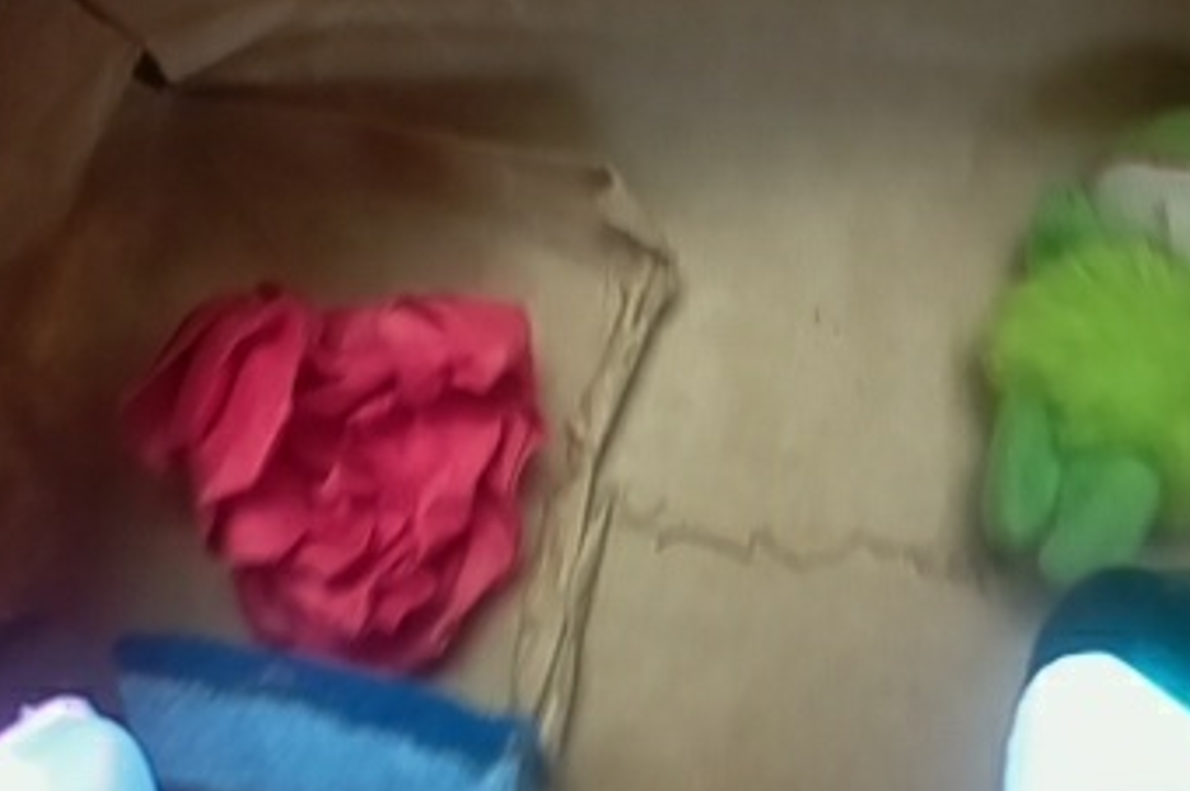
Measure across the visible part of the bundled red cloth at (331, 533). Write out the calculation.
Actual span ≈ 4.9 cm
Edges: (327, 656), (340, 307)
Apparent span = √((340 − 327)² + (656 − 307)²) = 349 px
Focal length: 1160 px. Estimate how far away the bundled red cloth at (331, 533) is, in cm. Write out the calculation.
Depth = focal length × actual span ÷ apparent span = 1160 × 4.9 ÷ 349 = 16.3 cm
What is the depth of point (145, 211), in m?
0.202
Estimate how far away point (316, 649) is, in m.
0.163
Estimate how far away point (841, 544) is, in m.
0.185
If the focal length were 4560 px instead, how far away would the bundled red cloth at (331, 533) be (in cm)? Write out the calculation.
Depth = focal length × actual span ÷ apparent span = 4560 × 4.9 ÷ 349 = 64.0 cm
